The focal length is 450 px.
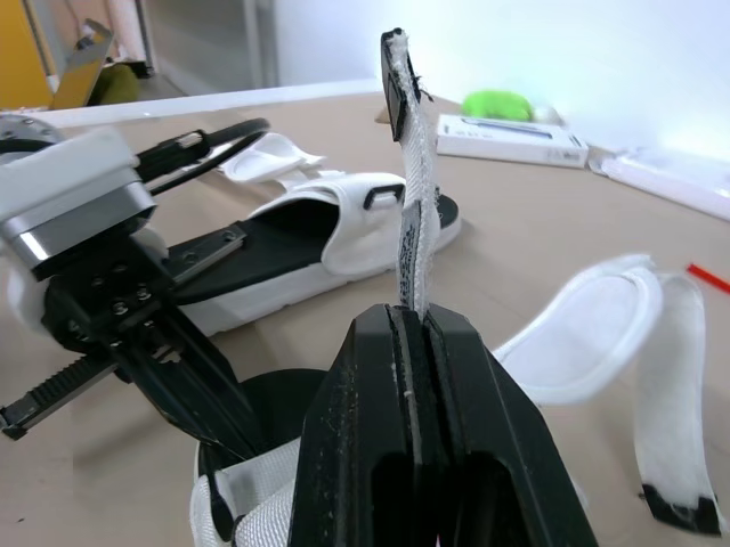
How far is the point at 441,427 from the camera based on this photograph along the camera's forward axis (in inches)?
2.41

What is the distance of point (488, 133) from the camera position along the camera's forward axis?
1.857 feet

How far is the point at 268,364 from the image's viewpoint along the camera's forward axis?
24.9 cm

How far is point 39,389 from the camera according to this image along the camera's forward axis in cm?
18.0

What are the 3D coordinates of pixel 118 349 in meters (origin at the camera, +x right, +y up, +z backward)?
(-0.098, -0.028, -0.174)

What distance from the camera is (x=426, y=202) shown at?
8.7 centimetres

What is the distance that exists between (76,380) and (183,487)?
0.206 ft

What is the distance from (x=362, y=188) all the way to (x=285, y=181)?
8.8cm

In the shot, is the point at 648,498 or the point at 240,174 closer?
the point at 648,498

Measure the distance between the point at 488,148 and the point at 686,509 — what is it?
1.489 feet

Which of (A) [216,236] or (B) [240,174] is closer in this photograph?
(A) [216,236]

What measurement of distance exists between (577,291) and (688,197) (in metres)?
0.39

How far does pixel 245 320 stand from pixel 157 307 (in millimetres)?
88

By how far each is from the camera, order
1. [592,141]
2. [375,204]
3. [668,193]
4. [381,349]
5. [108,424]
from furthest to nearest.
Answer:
[592,141] > [668,193] > [375,204] > [108,424] > [381,349]

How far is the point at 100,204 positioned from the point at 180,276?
0.07 meters

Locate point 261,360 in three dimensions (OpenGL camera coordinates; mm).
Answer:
(-59, -47, -251)

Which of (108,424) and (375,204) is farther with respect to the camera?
(375,204)

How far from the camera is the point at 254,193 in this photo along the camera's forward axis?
1.403 feet

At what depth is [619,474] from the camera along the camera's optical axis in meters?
0.20

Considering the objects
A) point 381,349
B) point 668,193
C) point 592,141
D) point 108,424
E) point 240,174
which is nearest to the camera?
point 381,349

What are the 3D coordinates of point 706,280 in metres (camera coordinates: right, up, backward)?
(0.269, -0.003, -0.350)

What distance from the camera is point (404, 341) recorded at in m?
0.07

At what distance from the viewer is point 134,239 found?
176mm
